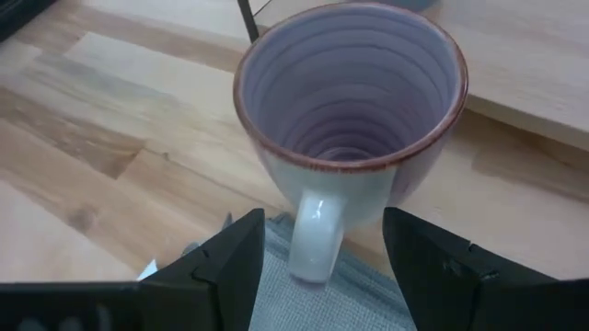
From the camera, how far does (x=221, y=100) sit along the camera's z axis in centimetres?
25.6

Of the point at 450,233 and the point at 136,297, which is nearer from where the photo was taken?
the point at 136,297

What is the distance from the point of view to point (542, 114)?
0.504ft

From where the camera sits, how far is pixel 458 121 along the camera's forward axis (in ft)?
0.690

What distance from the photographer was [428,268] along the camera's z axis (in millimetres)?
77

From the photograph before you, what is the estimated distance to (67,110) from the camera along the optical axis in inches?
11.04

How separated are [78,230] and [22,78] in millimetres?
219

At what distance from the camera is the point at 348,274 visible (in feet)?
0.520

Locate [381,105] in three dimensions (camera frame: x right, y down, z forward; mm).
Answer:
(45, -33, 157)

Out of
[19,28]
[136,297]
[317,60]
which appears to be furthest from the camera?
[19,28]

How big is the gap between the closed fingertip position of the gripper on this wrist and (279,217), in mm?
85

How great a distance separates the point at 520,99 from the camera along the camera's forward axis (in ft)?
0.521

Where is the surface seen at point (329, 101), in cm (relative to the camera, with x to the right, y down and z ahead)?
(1.8, -3.6, 16.3)

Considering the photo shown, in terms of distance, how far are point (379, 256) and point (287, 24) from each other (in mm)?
134

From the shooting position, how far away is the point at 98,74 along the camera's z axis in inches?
11.84

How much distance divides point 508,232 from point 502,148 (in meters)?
0.057

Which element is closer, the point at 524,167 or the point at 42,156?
the point at 524,167

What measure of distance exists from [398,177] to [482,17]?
0.161 metres

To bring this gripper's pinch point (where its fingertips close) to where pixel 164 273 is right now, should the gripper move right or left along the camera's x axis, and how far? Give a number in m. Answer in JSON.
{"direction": "left", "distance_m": 0.037}

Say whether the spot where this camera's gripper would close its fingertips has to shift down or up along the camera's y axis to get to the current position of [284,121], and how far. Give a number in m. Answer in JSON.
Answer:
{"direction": "up", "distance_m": 0.042}

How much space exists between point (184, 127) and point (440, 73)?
0.652 ft

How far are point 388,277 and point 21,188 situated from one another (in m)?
0.289

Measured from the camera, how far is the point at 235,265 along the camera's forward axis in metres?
0.069

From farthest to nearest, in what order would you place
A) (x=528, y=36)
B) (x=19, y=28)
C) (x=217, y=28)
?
(x=19, y=28) → (x=217, y=28) → (x=528, y=36)

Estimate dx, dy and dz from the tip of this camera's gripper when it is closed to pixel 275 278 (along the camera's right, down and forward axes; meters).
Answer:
(-0.021, 0.042, 0.053)

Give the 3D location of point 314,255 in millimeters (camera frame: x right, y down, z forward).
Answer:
(7, 30, 103)
